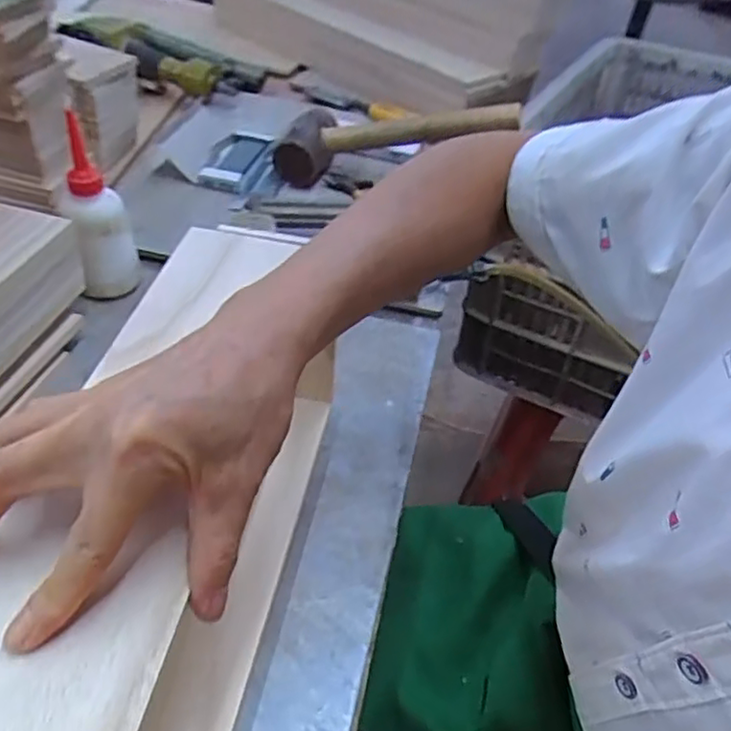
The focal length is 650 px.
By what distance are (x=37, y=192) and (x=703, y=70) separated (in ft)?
3.317

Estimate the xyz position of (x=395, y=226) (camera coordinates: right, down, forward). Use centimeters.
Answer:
(1.5, -7.1, 33.3)

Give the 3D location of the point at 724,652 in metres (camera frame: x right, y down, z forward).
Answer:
(0.135, 0.108, 0.244)

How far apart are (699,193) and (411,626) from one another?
14.17 inches

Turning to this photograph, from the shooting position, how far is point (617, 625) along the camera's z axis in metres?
0.317

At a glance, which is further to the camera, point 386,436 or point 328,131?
point 328,131

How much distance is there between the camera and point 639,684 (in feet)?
1.027

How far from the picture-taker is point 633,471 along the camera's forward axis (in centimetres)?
30.0

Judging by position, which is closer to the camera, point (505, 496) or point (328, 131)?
point (328, 131)

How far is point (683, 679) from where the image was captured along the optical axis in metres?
0.268

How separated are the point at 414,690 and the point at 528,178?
36.0cm

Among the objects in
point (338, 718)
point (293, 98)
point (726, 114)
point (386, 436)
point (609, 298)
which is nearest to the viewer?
point (726, 114)

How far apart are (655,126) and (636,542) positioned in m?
0.200

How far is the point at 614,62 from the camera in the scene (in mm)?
1057

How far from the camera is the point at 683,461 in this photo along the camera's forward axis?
0.263 metres

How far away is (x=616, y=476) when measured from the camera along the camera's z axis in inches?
12.36

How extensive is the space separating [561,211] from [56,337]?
1.381 feet

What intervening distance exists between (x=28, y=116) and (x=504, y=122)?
0.489 meters

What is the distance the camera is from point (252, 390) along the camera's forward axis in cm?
25.8

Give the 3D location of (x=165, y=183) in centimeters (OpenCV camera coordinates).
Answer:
(-23.8, -21.6, 77.3)

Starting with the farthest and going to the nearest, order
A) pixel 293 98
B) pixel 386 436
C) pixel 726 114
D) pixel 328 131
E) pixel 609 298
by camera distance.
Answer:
pixel 293 98
pixel 328 131
pixel 386 436
pixel 609 298
pixel 726 114

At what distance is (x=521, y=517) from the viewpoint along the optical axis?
553 mm

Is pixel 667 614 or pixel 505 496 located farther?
pixel 505 496
